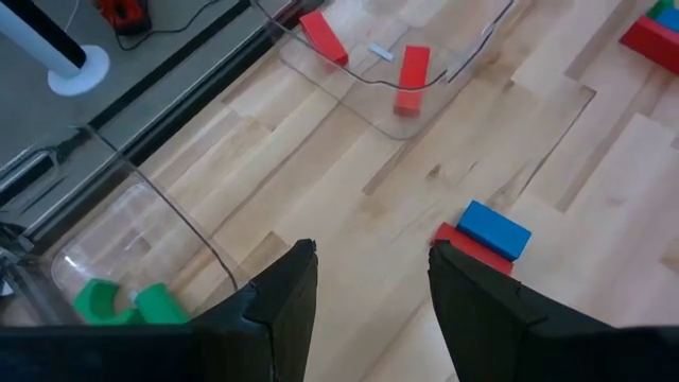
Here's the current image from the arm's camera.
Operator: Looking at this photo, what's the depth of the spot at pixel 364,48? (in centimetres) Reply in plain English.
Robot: The z-distance from the camera to the spot at pixel 364,48 is 44.4 centimetres.
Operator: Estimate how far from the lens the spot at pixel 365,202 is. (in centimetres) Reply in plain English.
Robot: The camera is separated from the spot at pixel 365,202 by 36.8 centimetres.
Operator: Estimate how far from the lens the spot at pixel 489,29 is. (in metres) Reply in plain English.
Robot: The camera is separated from the spot at pixel 489,29 by 0.434 metres.
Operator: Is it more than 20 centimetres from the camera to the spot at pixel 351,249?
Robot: Yes.
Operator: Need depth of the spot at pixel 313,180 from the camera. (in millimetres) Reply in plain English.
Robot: From where the picture was taken, the spot at pixel 313,180 is about 383 millimetres away.
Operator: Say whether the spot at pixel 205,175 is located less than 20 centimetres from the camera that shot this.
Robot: No.
